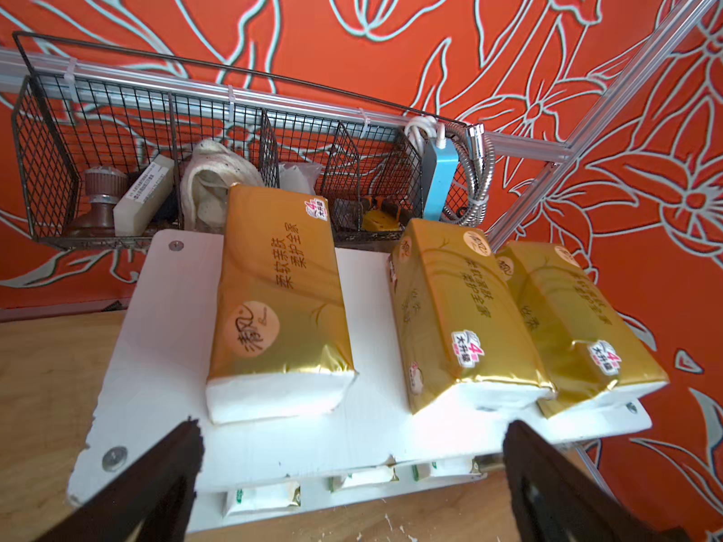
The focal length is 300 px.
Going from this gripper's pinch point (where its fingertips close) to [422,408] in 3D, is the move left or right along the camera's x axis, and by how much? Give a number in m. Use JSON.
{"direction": "right", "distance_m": 0.050}

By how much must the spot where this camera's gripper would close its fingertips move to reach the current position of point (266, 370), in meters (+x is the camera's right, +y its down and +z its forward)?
(-0.046, 0.001, 0.062)

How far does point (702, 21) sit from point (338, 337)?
0.817 meters

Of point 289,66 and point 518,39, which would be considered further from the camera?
point 518,39

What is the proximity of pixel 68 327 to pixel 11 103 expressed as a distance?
347 millimetres

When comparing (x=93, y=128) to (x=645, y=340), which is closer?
(x=93, y=128)

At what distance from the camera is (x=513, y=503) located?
9.3 centimetres

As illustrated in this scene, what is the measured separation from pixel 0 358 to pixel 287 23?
0.620m

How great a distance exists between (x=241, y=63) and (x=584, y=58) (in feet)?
1.930

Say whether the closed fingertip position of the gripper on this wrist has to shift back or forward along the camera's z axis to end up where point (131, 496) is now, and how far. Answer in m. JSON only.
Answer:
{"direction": "back", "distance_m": 0.031}

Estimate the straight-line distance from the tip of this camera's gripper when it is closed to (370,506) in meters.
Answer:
0.517

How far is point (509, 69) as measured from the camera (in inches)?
19.93

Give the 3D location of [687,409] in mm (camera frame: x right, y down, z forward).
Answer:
(620, 248, 617)

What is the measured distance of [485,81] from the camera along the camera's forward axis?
0.506m

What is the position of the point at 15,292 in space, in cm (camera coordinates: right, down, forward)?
(-57.9, 3.3, 47.9)

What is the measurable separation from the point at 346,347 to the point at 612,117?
31.20 inches

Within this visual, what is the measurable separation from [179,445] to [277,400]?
107 mm

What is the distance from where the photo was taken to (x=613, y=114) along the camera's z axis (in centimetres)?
65.2

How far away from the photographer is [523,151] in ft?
2.133

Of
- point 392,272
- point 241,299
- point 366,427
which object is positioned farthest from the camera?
point 392,272

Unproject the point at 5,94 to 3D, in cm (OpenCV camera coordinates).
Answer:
(-37.5, -17.4, 29.5)

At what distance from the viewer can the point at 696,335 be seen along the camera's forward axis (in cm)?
59.1

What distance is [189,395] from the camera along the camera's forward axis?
0.197 meters

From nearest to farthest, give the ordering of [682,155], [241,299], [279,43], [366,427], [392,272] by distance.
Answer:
[241,299]
[366,427]
[392,272]
[279,43]
[682,155]

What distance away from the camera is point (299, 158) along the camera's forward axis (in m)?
0.482

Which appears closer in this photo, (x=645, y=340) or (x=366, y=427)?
(x=366, y=427)

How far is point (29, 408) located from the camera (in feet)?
1.382
